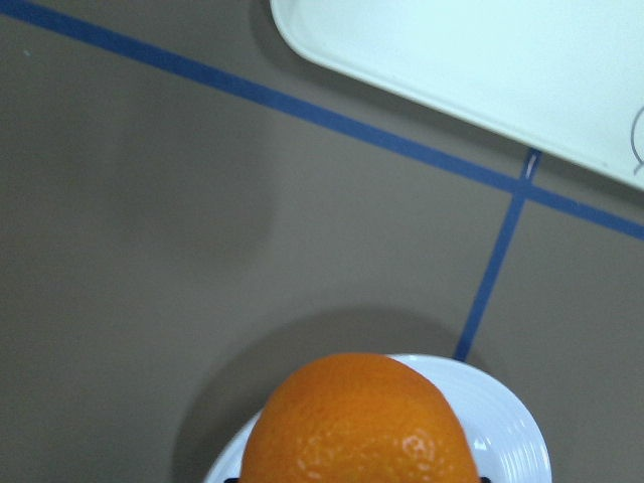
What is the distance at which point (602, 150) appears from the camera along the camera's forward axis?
304 millimetres

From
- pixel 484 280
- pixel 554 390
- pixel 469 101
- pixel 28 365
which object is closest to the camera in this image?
pixel 28 365

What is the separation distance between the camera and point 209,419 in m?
0.270

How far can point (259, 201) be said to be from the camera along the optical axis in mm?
262

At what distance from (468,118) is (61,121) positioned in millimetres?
222

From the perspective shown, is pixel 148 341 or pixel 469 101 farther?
pixel 469 101

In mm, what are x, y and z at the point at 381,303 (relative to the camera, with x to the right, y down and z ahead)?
(36, 36, 286)

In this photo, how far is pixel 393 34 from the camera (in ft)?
0.861

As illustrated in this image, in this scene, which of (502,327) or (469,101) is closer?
(469,101)

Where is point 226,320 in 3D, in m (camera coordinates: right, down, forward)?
(-0.054, 0.043, 0.266)

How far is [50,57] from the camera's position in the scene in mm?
230

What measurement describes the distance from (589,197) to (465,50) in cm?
12.9

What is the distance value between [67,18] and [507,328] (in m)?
0.308

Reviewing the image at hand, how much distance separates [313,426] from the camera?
0.140m

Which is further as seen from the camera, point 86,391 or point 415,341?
point 415,341

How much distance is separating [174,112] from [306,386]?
0.542 feet

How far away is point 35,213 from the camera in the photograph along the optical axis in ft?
0.780

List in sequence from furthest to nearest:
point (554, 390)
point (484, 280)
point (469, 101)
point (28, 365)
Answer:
point (554, 390) → point (484, 280) → point (469, 101) → point (28, 365)

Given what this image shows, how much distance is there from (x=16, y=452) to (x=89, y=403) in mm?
45

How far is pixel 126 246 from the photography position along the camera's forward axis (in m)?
0.249

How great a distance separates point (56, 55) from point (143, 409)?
191mm

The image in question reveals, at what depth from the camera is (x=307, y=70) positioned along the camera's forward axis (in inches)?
10.13

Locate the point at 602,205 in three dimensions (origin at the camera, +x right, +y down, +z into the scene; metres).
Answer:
(0.187, -0.026, 0.312)
